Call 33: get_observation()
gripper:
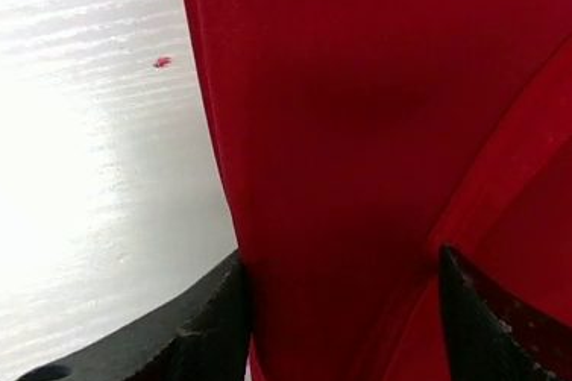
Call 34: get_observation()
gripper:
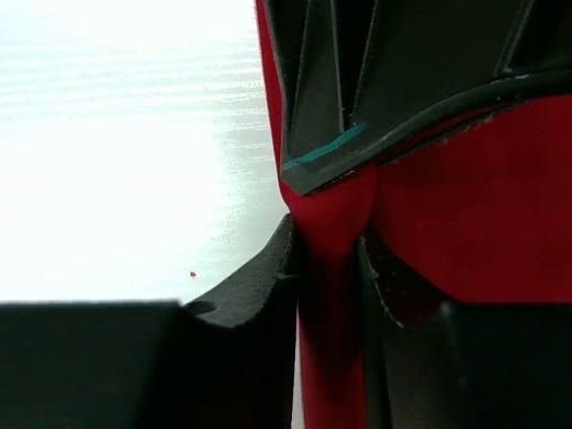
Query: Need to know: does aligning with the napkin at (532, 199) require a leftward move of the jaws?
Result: No
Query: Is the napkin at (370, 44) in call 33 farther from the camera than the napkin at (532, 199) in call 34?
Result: No
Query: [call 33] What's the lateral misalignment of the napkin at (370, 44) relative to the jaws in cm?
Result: Right: 0.7 cm
